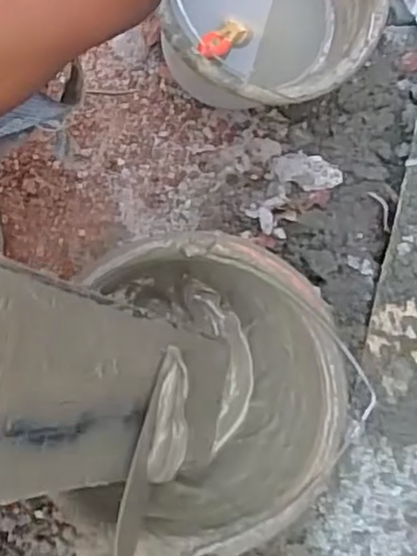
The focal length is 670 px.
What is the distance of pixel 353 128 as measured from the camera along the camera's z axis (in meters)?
0.83

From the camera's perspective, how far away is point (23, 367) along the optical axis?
1.169ft

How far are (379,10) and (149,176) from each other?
0.30 metres

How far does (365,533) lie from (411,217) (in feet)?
1.01

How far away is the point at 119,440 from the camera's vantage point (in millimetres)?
450

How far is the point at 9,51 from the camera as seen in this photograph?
0.33 meters

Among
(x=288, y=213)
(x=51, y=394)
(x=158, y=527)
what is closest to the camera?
(x=51, y=394)

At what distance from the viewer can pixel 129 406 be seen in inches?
17.76

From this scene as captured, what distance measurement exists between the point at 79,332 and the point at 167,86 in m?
0.47

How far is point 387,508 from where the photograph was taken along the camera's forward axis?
0.73 meters

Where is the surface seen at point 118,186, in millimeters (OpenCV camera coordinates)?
(-101, -103, 747)

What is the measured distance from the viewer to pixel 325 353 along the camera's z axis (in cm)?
59.7

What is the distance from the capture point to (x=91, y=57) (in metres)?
0.75

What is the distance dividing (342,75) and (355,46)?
43 mm

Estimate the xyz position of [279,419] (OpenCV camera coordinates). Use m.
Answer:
(0.058, 0.120, 0.665)

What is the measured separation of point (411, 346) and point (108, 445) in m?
0.41

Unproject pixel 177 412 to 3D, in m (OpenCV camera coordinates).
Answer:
(-0.023, 0.085, 0.478)

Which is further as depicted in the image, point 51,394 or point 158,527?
point 158,527

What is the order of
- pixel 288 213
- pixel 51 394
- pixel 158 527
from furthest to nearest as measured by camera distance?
pixel 288 213
pixel 158 527
pixel 51 394

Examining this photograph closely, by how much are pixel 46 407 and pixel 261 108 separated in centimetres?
52.3

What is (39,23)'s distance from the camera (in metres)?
0.32

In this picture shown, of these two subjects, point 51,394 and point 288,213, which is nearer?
point 51,394
